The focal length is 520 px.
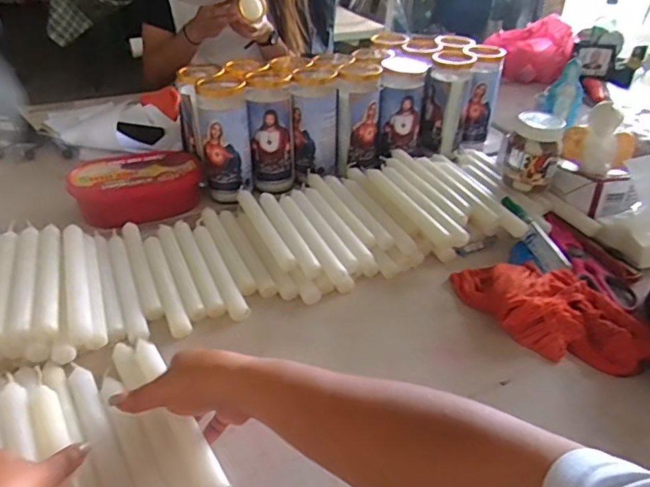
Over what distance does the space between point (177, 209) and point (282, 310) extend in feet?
0.890

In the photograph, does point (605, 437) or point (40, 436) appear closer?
point (40, 436)

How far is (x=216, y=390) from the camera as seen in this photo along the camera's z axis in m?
0.391

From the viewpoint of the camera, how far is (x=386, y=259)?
68.4cm

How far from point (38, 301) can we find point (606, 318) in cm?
62.6

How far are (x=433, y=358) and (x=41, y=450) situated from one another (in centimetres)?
37.6

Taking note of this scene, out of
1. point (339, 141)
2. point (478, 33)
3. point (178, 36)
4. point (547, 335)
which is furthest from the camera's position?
point (478, 33)

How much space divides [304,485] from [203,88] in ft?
1.839

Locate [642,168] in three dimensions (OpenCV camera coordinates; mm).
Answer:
(444, -106, 718)

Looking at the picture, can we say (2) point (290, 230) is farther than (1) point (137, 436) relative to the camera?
Yes

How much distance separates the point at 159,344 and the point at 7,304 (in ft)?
0.540

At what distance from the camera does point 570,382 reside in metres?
0.539

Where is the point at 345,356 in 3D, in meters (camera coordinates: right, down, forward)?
(0.023, 0.127, 0.576)

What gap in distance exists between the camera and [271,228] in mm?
708

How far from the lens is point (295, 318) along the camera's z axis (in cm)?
61.4

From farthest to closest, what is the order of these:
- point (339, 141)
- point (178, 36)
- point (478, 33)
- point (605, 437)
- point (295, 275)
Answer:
point (478, 33) > point (178, 36) > point (339, 141) > point (295, 275) > point (605, 437)

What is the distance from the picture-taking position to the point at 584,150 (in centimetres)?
79.7

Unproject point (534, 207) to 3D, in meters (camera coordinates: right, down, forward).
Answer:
(0.322, -0.056, 0.790)

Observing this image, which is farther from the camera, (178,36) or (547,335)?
(178,36)

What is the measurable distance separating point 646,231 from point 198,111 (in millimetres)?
663

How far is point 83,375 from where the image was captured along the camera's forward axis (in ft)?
1.684

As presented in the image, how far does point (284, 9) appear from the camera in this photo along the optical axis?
4.720 ft

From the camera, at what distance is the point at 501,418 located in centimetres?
33.0
